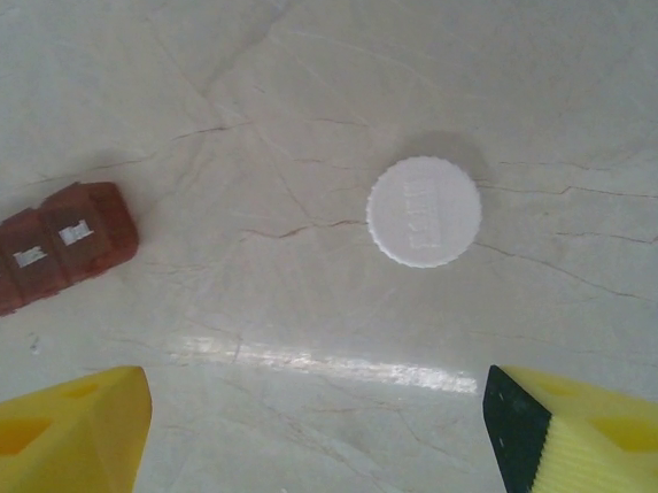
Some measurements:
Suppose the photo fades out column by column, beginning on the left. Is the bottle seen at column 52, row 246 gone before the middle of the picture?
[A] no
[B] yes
B

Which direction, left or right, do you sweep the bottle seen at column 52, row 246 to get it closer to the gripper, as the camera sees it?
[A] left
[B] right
B

